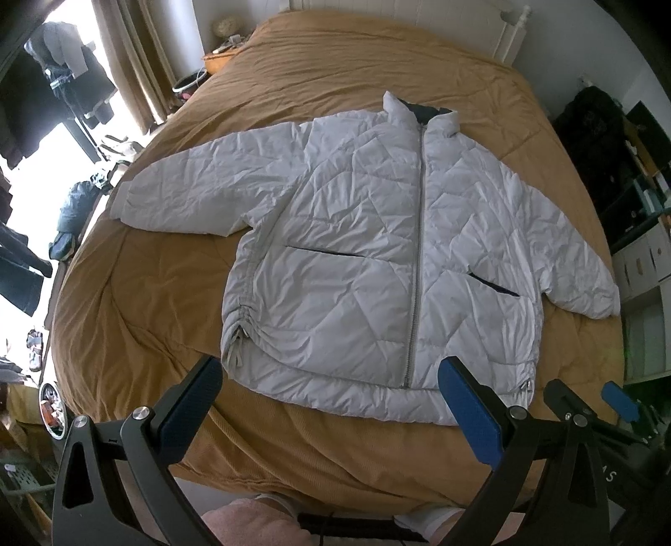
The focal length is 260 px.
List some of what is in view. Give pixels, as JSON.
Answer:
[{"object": "tan bedspread", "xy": [147, 294]}, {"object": "white quilted puffer jacket", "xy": [369, 261]}]

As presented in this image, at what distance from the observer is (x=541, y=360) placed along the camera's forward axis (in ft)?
1.107

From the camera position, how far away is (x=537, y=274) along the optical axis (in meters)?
0.378

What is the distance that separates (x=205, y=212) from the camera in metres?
0.509

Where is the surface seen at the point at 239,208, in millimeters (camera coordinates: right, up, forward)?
(-187, 147, 504)

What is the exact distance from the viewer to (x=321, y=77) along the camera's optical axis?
2.324 feet

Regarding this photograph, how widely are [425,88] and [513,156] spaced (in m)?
0.403

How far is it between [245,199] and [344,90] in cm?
50.3

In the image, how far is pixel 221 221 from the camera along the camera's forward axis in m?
0.509

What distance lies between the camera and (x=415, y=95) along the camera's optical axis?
0.670 m

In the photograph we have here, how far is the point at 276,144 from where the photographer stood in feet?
1.777

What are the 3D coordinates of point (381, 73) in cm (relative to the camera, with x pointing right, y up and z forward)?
(19.5, 77.2, 72.8)

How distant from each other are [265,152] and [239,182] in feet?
0.323

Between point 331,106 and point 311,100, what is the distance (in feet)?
0.235

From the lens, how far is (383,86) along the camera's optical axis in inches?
26.92
